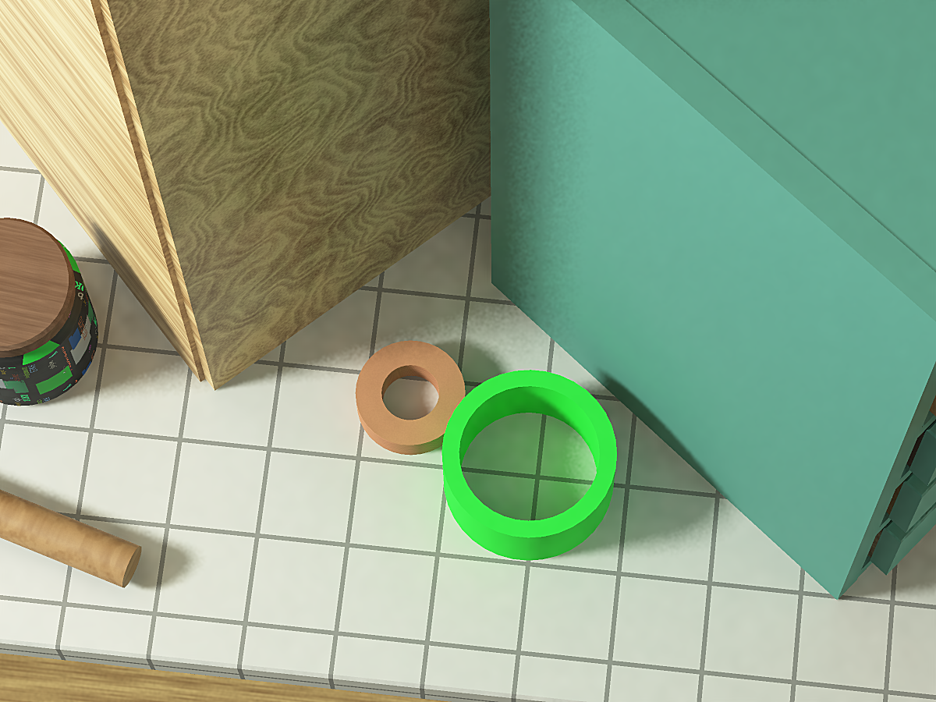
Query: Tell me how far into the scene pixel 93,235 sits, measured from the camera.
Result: 5.9ft
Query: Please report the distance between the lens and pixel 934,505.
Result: 5.5ft
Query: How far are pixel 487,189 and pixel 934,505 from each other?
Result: 1.1ft
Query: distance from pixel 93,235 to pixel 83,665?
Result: 3.2ft
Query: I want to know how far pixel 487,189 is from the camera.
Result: 5.9ft
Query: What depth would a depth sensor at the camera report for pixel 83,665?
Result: 8.9ft
